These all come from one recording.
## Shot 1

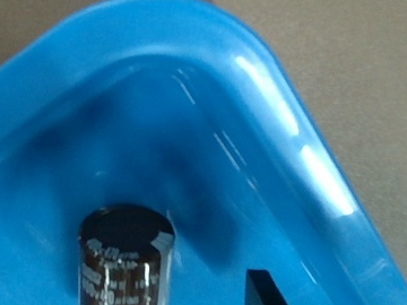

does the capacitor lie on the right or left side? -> left
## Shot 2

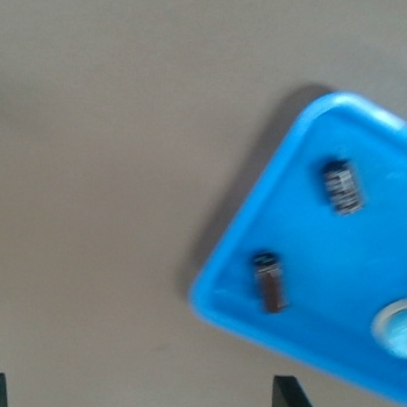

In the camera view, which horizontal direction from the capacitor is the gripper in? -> left
